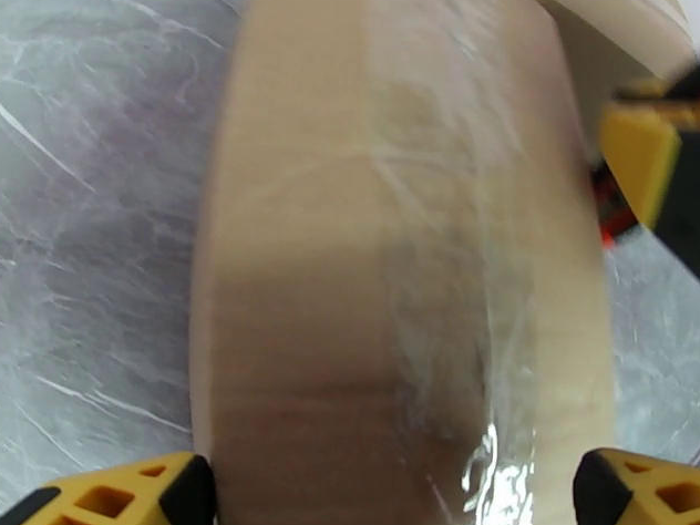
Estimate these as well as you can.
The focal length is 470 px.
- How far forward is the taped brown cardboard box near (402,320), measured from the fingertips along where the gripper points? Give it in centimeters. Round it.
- About 3 centimeters.
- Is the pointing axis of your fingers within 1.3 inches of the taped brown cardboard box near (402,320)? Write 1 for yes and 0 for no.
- 1
